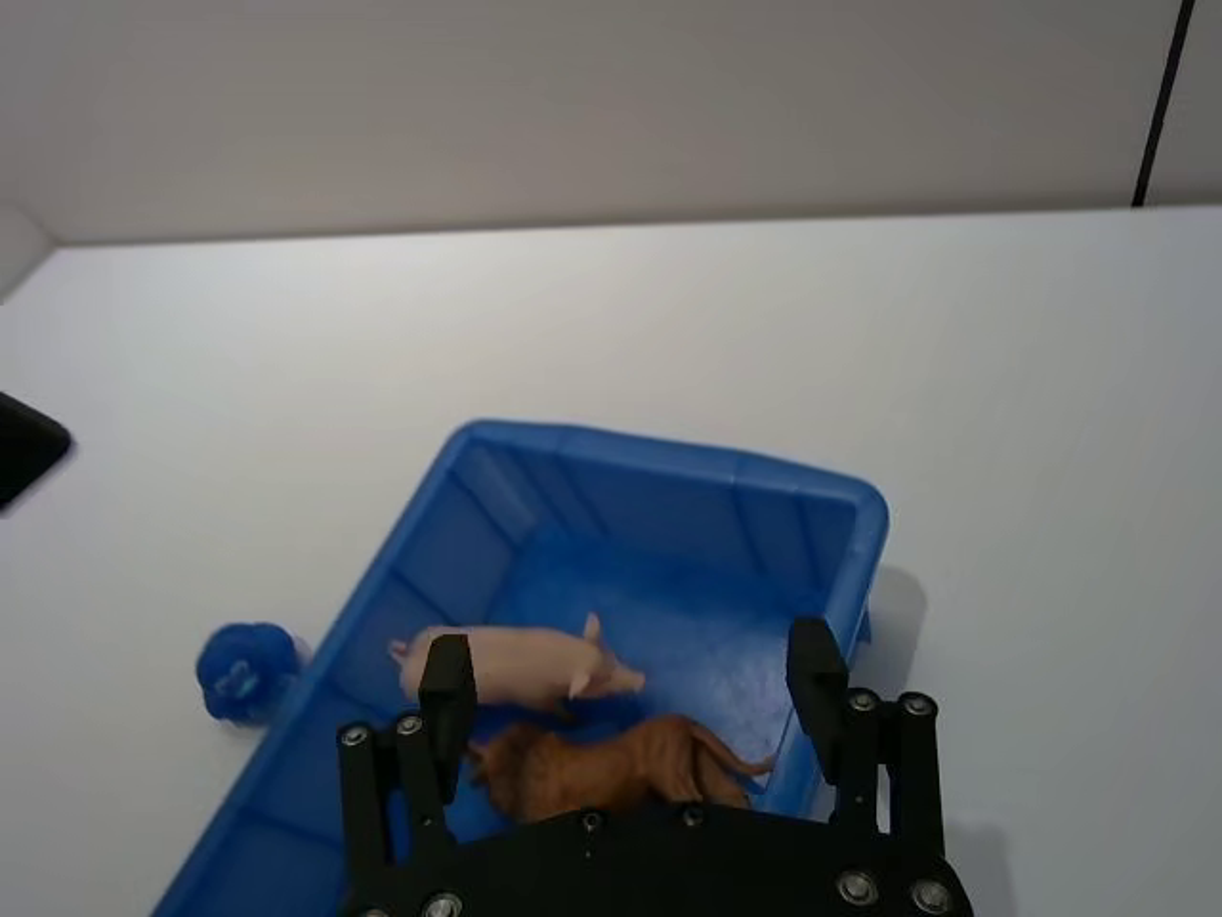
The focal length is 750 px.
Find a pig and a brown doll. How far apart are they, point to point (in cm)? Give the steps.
Pig: at (518, 665), depth ≈ 26.9 cm
Brown doll: at (611, 767), depth ≈ 25.1 cm
Difference across the image ≈ 4.4 cm
Depth difference = 26.9 − 25.1 = 1.8 cm
Distance = √(difference across the image² + depth difference²) = √(4.4² + 1.8²) = 4.8 cm
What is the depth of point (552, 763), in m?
0.260
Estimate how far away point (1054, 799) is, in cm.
23.5
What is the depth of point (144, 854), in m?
0.332
